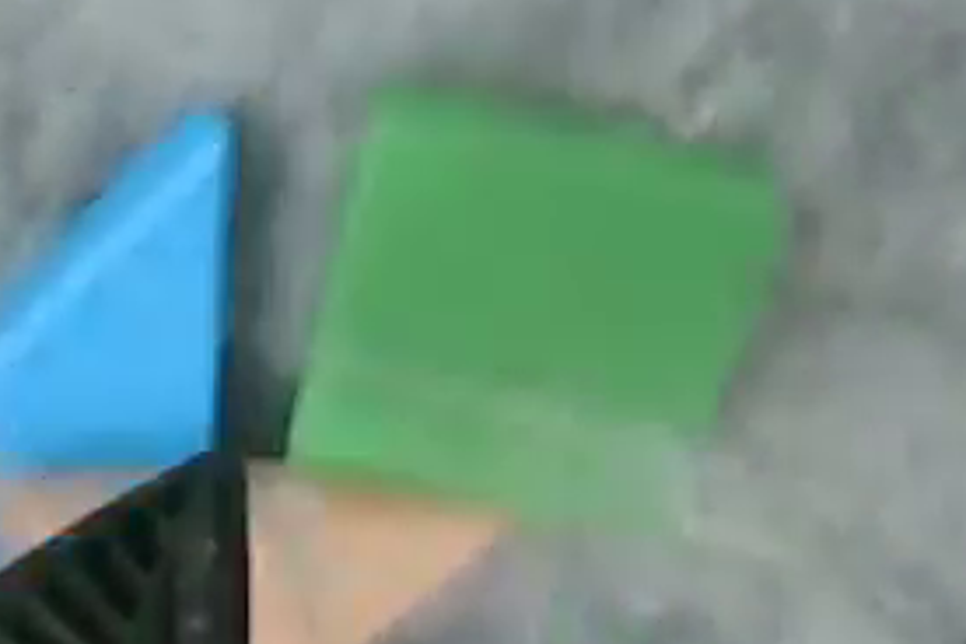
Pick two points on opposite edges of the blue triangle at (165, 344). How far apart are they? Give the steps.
Actual size ≈ 2.1 cm
Edges: (61, 240), (227, 405)
Size in pixels = sqrt((227 - 61)^2 + (405 - 240)^2) = 234 px
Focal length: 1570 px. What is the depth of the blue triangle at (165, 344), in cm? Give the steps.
Distance = focal length * actual size / size in pixels = 1570 * 2.1 / 234 = 14.1 cm
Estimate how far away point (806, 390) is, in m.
0.14
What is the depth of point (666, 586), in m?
0.15
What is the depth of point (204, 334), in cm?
13.4
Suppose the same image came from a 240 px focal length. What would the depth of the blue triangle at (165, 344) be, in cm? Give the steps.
Distance = focal length * actual size / size in pixels = 240 * 2.1 / 234 = 2.2 cm
